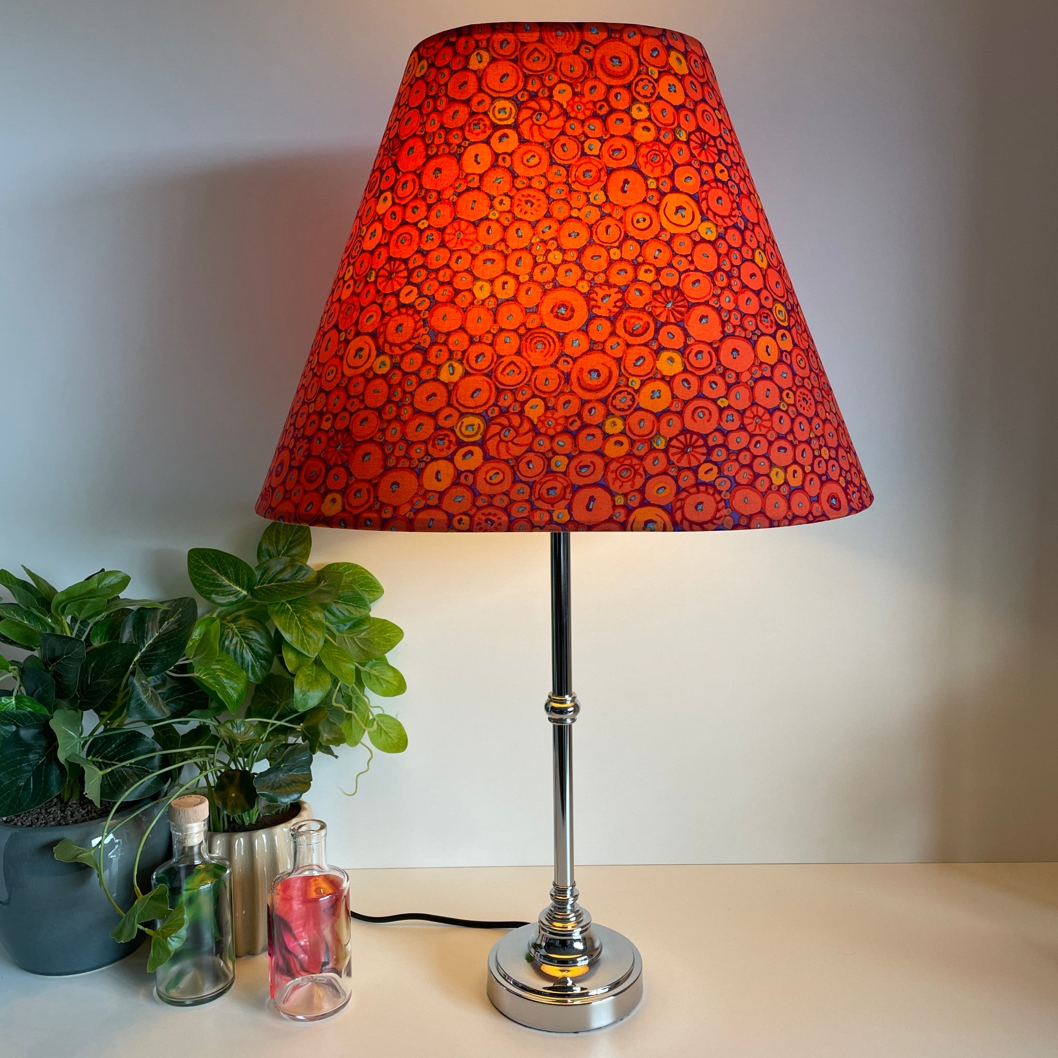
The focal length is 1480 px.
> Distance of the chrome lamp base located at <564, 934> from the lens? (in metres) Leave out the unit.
1.038
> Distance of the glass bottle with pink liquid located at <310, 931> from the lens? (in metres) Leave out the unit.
1.026
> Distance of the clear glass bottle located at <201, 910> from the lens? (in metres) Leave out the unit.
1.025
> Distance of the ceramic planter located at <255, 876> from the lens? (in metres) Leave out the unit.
1.087
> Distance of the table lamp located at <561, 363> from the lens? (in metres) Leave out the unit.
0.856
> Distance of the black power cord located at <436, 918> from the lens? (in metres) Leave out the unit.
1.141
